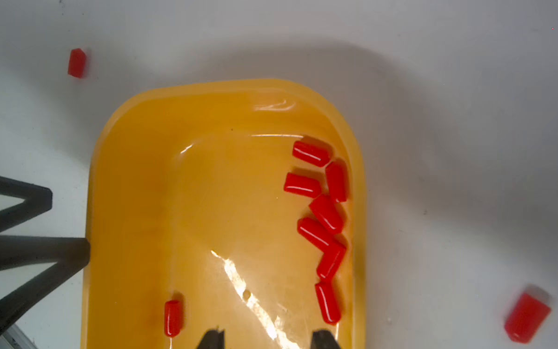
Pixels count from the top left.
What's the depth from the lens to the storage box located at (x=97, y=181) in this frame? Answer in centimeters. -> 18.5 cm
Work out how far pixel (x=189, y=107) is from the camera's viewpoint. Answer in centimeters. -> 19.1 cm
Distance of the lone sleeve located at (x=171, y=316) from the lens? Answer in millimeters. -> 226 mm
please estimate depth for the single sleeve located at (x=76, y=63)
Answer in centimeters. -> 26.6 cm
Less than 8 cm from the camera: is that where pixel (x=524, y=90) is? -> No
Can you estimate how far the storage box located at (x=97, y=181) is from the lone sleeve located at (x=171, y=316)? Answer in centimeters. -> 10.7 cm
